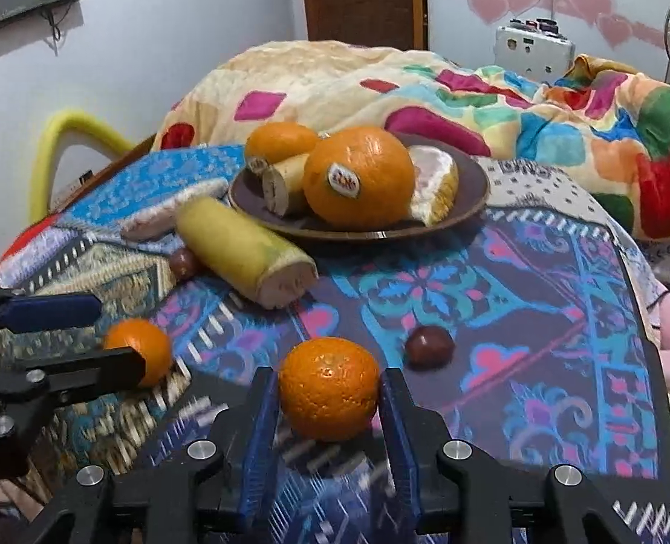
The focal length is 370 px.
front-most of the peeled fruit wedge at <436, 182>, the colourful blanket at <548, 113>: the peeled fruit wedge
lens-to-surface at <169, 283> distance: 22 centimeters
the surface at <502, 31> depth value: 132 centimeters
